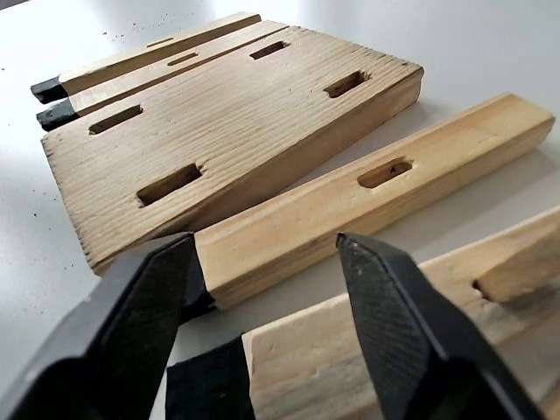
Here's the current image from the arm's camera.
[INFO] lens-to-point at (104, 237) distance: 12 cm
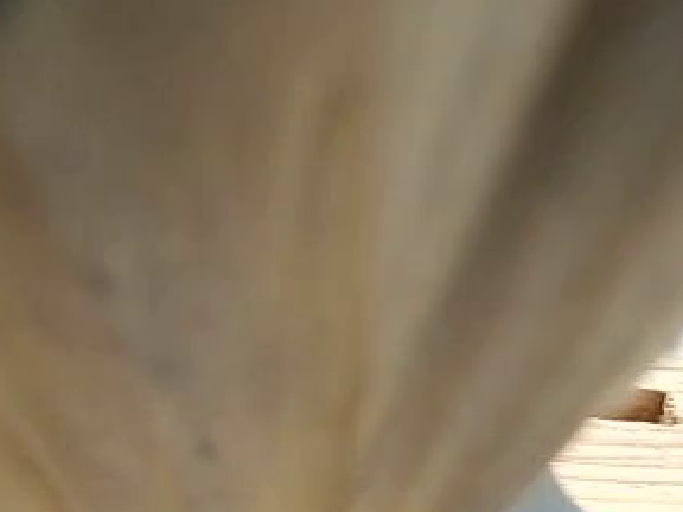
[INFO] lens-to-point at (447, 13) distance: 4 cm
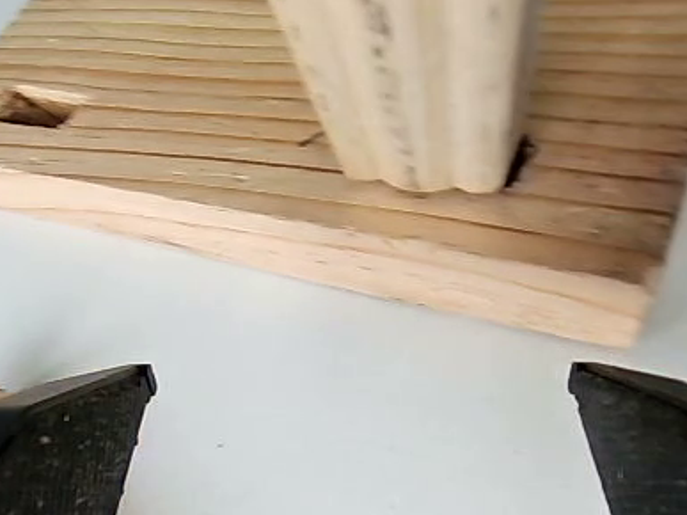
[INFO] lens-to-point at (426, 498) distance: 11 cm
